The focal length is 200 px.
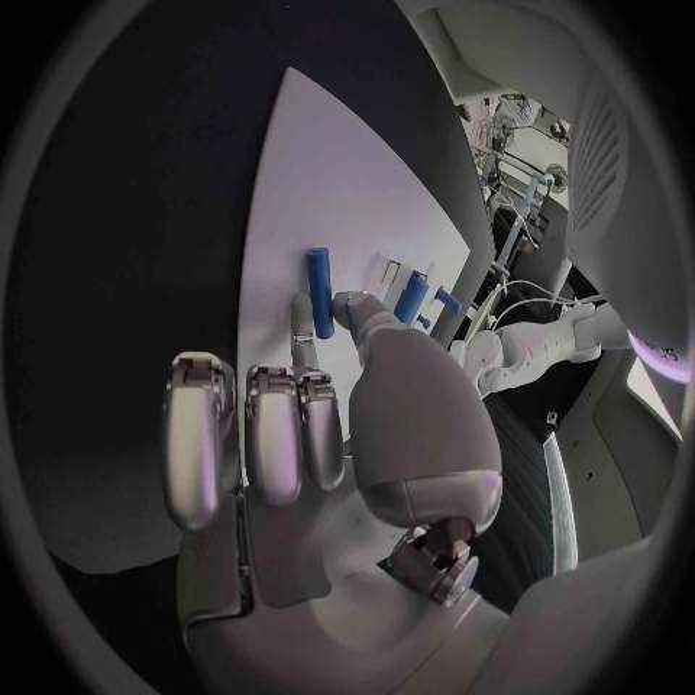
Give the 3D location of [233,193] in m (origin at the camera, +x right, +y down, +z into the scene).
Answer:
(-0.054, -0.061, 0.076)

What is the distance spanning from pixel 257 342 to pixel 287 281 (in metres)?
0.04

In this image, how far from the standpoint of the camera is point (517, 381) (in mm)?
312

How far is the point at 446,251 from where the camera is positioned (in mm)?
249

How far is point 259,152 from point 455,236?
0.923 ft

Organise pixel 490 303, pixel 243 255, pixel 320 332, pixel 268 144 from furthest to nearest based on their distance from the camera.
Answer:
pixel 490 303 > pixel 320 332 > pixel 243 255 > pixel 268 144

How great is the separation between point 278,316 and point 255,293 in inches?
0.96

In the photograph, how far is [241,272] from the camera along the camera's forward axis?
0.323 feet

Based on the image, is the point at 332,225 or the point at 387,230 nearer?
the point at 332,225

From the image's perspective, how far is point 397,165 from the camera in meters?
0.12

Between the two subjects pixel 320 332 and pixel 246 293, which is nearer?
pixel 246 293

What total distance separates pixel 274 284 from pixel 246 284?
0.02 metres

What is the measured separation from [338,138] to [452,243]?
238 millimetres

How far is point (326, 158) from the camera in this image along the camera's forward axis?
9.2 cm

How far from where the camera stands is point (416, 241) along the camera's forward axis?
189mm

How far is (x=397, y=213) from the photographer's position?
0.15 meters

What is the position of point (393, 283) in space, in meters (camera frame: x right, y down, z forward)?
(0.048, -0.049, 0.179)

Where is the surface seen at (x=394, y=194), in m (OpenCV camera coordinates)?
(0.043, -0.100, 0.138)

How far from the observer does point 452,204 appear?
0.20 meters

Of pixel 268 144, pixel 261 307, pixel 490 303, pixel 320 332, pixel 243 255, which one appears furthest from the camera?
pixel 490 303

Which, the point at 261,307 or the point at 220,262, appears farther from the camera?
the point at 261,307

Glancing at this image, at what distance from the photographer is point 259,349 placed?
0.433 ft
